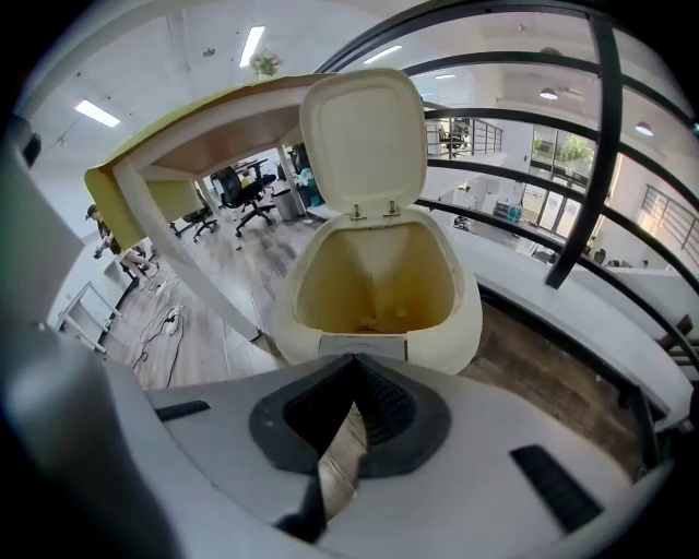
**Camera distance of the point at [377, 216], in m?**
Estimated at 0.286 m.

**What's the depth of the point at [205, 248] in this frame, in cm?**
Close to 174.5 cm.

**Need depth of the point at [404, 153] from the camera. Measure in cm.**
Roughly 20.7 cm from the viewpoint.

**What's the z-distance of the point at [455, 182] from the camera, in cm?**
That's 224.7 cm.

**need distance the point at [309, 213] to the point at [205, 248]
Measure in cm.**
Close to 160.8 cm.

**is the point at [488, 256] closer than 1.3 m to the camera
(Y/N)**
Y.

